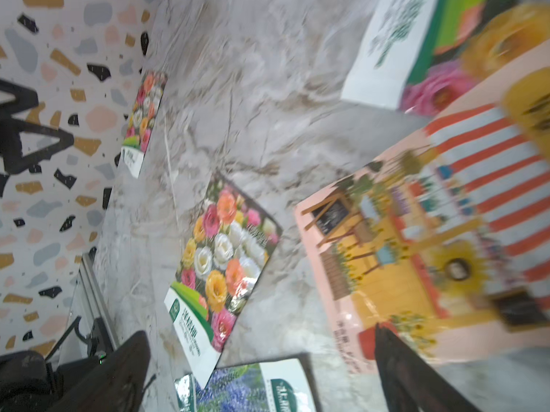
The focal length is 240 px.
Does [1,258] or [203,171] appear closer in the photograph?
[203,171]

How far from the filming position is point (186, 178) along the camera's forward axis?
313mm

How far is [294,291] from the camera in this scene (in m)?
0.191

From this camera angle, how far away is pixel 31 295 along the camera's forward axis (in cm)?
54.2

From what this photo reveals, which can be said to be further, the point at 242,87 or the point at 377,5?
the point at 242,87

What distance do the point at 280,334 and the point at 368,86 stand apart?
0.184 meters

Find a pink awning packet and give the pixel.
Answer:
[447,233]

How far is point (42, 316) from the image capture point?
1.874ft

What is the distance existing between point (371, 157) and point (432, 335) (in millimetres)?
101

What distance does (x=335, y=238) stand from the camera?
0.171m

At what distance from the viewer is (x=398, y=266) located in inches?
5.71

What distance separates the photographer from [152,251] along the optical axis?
1.152 ft

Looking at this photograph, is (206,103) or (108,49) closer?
(206,103)

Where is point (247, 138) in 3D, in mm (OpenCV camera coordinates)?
(-29, -64, 247)

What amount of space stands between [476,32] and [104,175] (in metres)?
0.675

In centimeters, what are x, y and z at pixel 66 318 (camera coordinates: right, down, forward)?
(-54.4, 27.3, 61.0)

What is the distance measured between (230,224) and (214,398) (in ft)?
0.511

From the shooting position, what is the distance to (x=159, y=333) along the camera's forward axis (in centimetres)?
31.1
